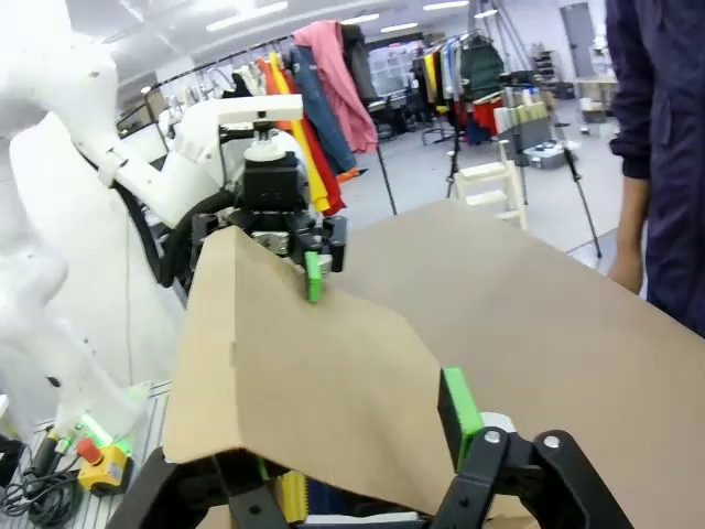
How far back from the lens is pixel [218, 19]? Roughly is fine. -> about 408 centimeters
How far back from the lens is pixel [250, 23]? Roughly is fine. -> about 476 centimeters
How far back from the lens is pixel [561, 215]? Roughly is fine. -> about 251 centimeters
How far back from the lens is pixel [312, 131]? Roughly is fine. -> about 170 centimeters
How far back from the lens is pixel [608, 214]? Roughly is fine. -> about 231 centimeters
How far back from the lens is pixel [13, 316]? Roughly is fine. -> about 48 centimeters
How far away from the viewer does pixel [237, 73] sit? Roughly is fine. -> about 162 centimeters
